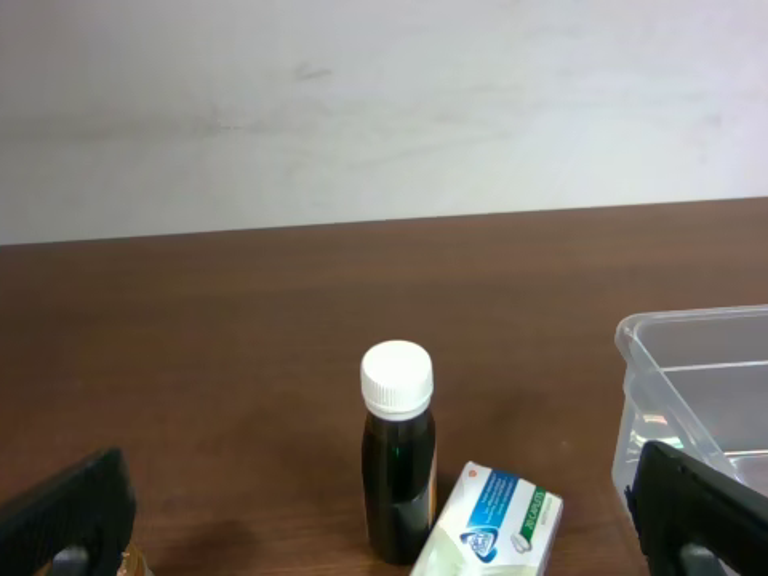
**I need the width of the white cap.
a. 0.028 m b. 0.010 m c. 0.017 m**
a. 0.028 m

**If I'm looking through this camera, how far away is the white cap?
a. 0.215 m b. 0.364 m**
a. 0.215 m

